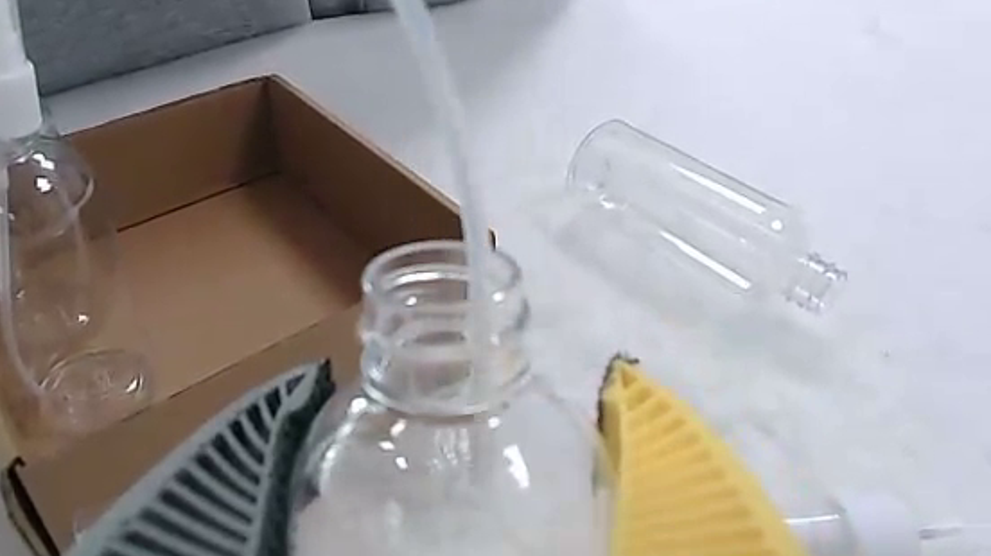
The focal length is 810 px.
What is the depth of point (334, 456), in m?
0.101
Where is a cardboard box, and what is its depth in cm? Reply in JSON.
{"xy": [255, 205], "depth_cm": 36.7}
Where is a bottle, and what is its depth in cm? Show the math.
Position in the image: (449, 486)
Edge pixels: (306, 443), (598, 443)
Apparent size = 598 - 306 = 292 px
Actual size ≈ 3.7 cm
Distance from the camera = focal length · actual size / apparent size = 810 · 3.7 / 292 = 10.3 cm
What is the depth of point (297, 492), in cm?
9.7
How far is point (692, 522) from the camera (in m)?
0.088
